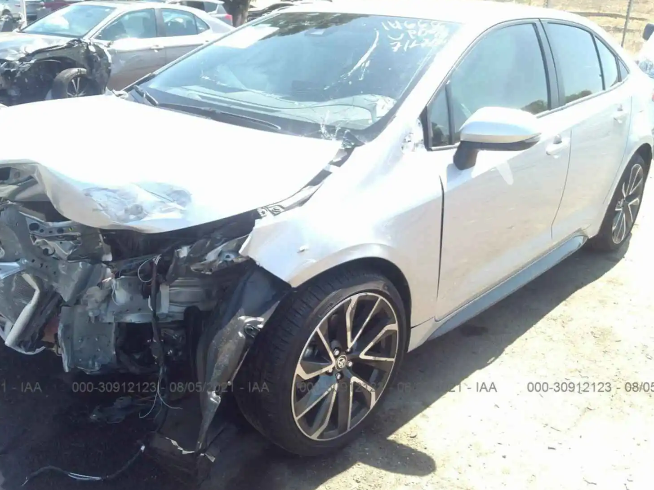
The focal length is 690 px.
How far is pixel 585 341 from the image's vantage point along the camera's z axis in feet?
13.3

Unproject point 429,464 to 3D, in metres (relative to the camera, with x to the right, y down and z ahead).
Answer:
(0.44, 0.94, 2.99)

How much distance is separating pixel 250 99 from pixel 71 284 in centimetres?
130

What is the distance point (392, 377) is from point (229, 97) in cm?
157

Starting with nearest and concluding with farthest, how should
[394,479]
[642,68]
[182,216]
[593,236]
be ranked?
[182,216] → [394,479] → [593,236] → [642,68]

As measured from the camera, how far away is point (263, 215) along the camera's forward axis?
253 centimetres

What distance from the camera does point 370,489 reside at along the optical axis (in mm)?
2827

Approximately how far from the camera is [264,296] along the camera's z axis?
8.20 ft

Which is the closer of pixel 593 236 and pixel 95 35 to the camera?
pixel 593 236

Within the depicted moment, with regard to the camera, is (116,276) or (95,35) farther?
(95,35)

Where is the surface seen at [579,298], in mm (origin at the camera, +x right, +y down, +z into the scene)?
(1632, 344, 4563)

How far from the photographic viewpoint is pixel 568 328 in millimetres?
4193

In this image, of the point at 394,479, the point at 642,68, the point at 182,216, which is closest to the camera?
the point at 182,216

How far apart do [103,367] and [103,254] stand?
0.44m

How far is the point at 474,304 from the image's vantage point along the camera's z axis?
3.54 metres

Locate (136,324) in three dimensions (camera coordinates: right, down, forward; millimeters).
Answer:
(-757, 319, 2715)

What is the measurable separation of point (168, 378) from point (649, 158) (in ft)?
13.2

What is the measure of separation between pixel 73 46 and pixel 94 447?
676cm

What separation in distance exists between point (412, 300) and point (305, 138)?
0.85 meters

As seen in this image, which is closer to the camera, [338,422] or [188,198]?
[188,198]

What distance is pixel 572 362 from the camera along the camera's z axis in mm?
3830

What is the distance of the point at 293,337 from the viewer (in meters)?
2.57

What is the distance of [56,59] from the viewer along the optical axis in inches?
325
